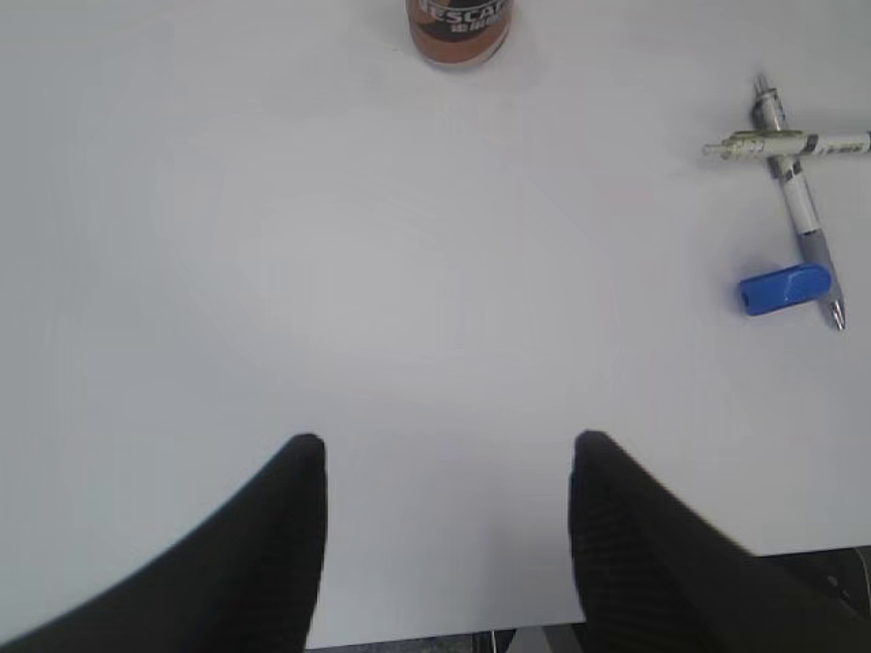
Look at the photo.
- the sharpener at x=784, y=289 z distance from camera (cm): 33.7
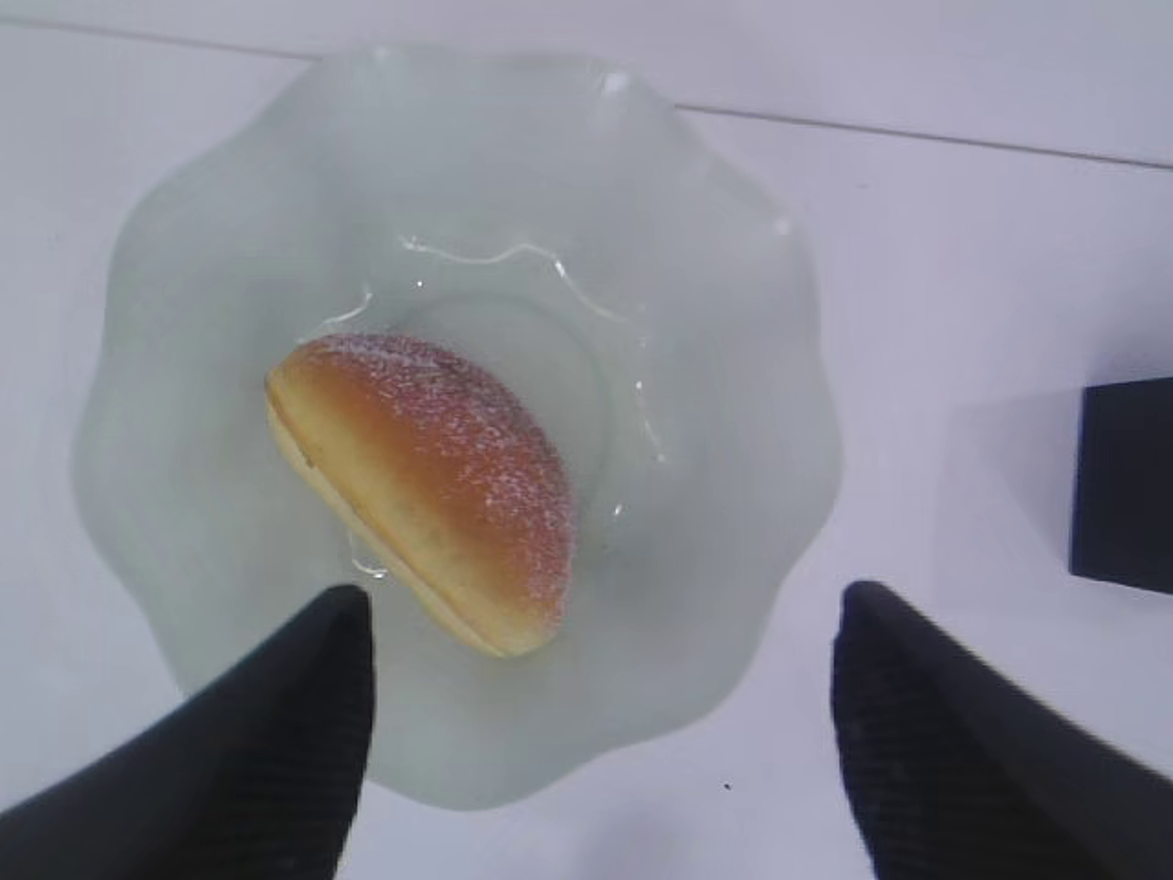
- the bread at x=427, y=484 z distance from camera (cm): 24.5
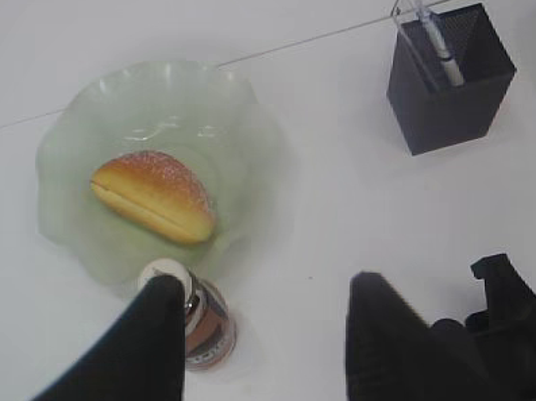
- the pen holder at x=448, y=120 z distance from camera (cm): 56.4
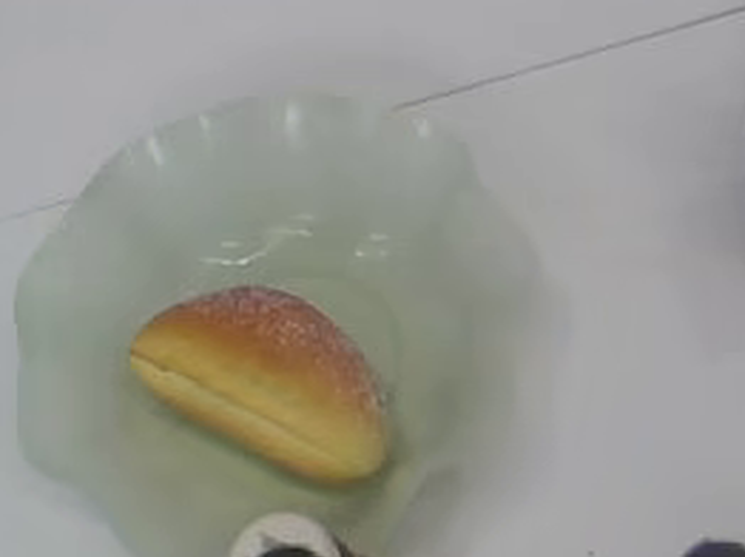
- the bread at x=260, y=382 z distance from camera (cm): 54.8
